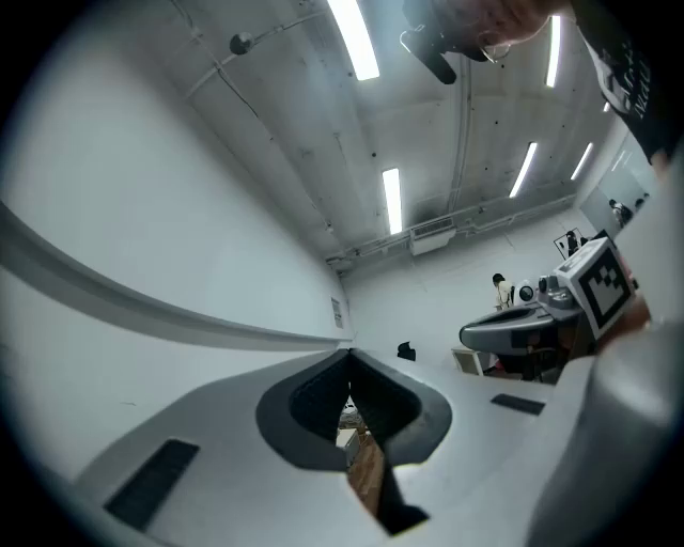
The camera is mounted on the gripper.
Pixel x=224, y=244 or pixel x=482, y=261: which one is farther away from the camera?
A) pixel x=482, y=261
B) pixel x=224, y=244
A)
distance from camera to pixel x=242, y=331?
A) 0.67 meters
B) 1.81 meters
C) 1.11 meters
C)
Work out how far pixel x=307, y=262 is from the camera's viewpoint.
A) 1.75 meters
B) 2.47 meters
B)
